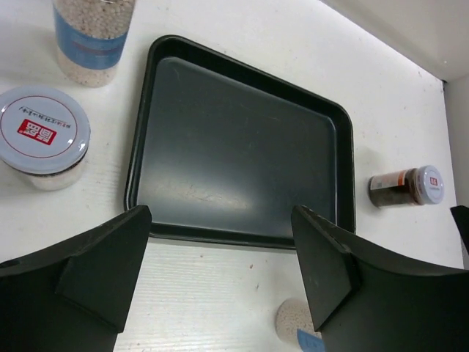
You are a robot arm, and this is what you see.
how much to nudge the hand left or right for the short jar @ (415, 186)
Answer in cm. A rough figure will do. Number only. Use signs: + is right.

29

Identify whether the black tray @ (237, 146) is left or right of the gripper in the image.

right

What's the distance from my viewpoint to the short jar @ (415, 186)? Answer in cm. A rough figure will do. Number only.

43

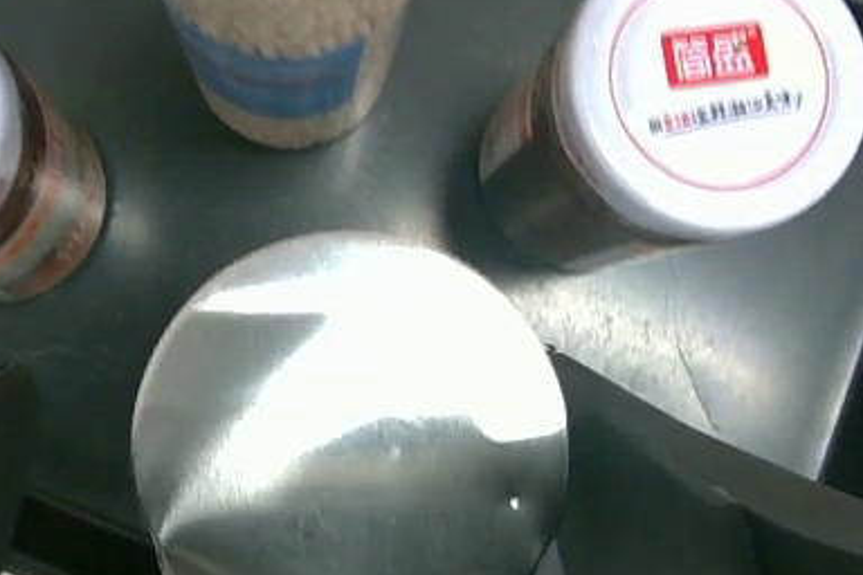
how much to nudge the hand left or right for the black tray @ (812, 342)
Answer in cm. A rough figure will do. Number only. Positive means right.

16

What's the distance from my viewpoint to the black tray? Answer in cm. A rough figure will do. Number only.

26

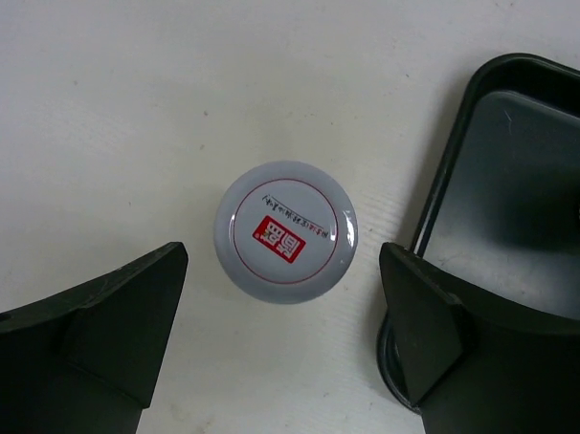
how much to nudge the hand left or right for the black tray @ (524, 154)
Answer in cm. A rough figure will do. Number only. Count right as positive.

17

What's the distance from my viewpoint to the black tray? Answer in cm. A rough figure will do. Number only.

26

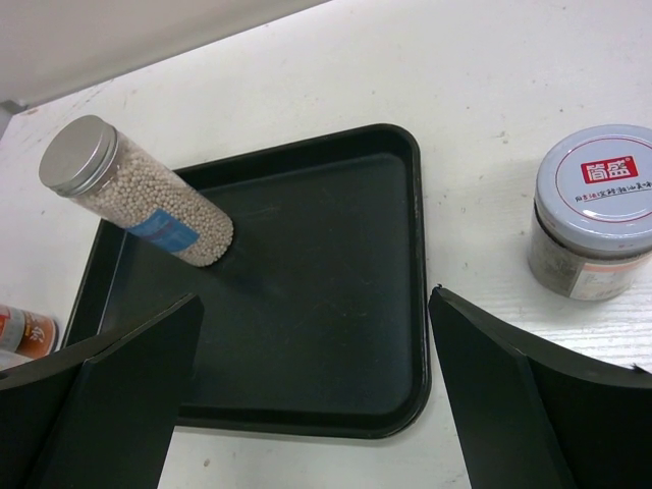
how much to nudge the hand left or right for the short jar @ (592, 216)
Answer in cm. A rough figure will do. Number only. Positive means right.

12

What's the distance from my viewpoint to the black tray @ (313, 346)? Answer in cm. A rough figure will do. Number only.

30

